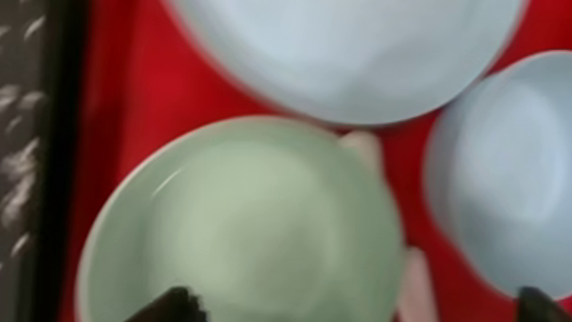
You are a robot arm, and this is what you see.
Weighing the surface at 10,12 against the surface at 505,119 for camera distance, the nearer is the surface at 10,12.
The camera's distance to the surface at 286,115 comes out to 24.2 cm.
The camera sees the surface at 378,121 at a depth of 23.4 cm.
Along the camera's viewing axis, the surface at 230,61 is 21.7 cm out.
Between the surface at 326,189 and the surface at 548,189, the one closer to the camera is the surface at 326,189.
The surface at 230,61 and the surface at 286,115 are 3.9 cm apart.
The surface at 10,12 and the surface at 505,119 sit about 23.4 cm from each other.
